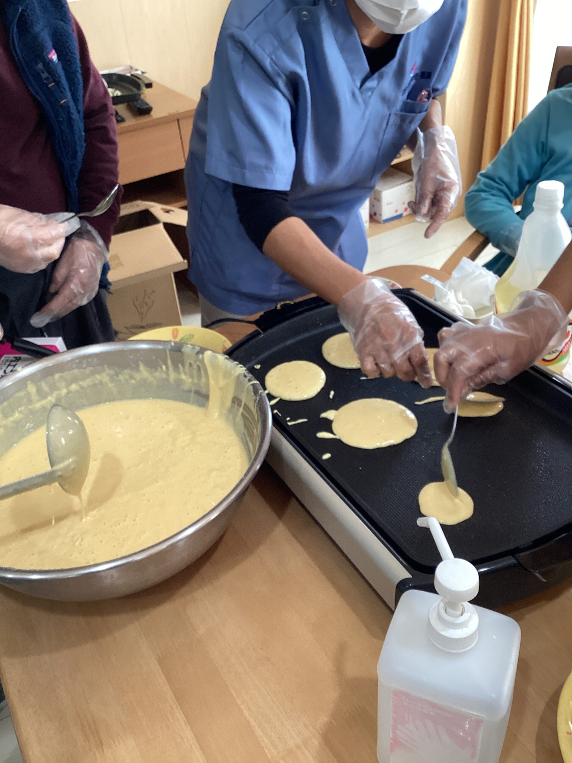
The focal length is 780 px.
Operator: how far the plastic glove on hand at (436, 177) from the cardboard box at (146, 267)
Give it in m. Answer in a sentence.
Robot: I get 0.79 metres.
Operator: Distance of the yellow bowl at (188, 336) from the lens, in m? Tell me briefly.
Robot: Approximately 1.11 metres.
